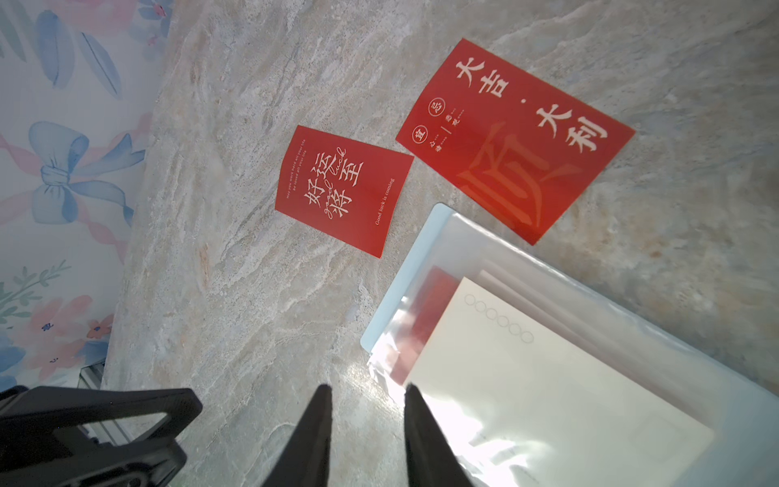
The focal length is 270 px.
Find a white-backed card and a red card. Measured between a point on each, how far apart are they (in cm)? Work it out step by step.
White-backed card: at (545, 420), depth ≈ 17.6 cm
Red card: at (507, 136), depth ≈ 21.4 cm
Gap in the image plane ≈ 18.6 cm
Depth gap = 21.4 − 17.6 = 3.8 cm
Distance = √(gap in the image plane² + depth gap²) = √(18.6² + 3.8²) = 19.0 cm
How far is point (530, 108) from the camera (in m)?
0.209
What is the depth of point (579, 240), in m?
0.196
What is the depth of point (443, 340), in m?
0.204
